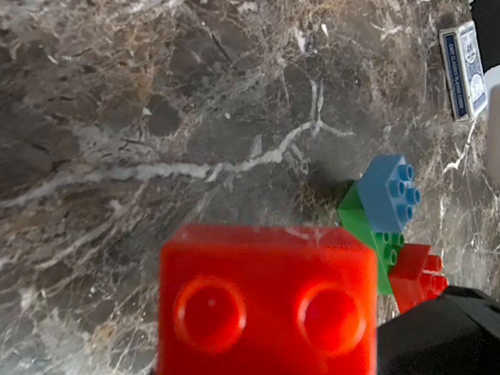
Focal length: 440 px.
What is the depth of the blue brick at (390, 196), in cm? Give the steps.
Real size ~ 4.5 cm
Endpoints: (378, 156), (401, 232)
Size in the image = sqrt((401 - 378)**2 + (232 - 156)**2) = 79 px
Depth = focal length * real size / size in the image = 440 * 4.5 / 79 = 25.1 cm
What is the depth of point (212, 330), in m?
0.06
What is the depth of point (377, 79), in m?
0.34
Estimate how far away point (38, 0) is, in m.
0.15
